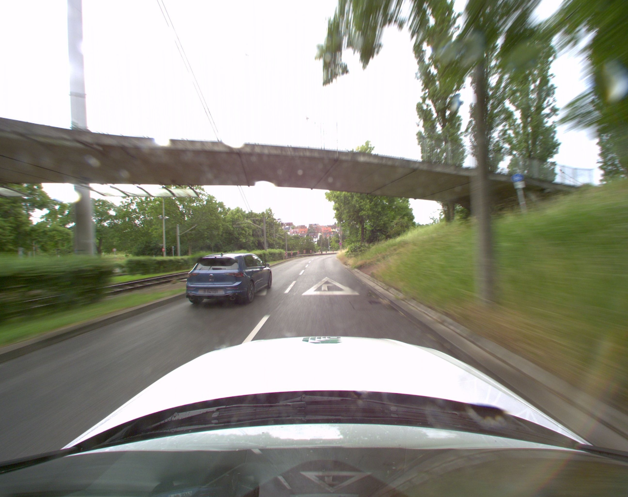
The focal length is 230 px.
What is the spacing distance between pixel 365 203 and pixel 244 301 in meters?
15.8

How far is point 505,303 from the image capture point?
348 cm

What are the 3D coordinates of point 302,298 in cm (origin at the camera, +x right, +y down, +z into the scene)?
(-52, 161, 743)

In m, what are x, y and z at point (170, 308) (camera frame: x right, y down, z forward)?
(-3.54, 1.46, 5.64)

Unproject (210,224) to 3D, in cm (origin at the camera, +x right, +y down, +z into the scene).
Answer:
(-2218, -455, 4847)

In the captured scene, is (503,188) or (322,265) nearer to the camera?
(503,188)

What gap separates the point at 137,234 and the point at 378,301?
71720 mm

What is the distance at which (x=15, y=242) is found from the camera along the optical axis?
93.4 feet

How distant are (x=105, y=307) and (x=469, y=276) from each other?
8837 mm

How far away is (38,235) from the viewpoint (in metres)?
29.7

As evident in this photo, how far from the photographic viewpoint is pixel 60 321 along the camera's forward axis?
486cm

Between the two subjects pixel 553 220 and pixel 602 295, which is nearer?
pixel 602 295

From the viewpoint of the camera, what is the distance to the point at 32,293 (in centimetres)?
580

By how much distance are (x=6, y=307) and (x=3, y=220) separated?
36223 millimetres

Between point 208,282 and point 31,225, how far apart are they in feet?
132

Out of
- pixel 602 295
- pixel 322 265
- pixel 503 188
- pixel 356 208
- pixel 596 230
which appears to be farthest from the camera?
pixel 322 265

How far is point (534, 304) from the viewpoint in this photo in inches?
115

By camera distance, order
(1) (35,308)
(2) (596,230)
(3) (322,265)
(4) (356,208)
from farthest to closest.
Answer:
(3) (322,265)
(4) (356,208)
(1) (35,308)
(2) (596,230)

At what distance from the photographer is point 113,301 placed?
7.24 meters

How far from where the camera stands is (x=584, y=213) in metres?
5.52

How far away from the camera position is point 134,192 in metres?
13.0

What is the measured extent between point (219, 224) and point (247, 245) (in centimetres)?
1554

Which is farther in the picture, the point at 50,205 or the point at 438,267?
the point at 50,205
